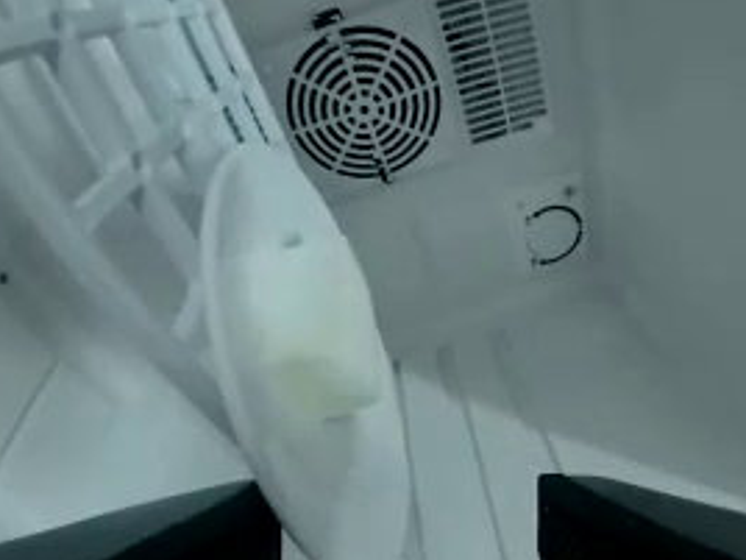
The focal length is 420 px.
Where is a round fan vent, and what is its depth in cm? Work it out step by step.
Pixel: (366, 93)
Edge pixels: (291, 77), (439, 126)
Size in pixels = sqrt((439 - 291)**2 + (126 - 77)**2) = 156 px
True size ~ 9.2 cm
Depth = focal length * true size / size in pixels = 420 * 9.2 / 156 = 24.8 cm
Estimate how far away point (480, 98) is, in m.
0.243
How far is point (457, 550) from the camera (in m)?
0.216
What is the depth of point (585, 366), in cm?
27.7
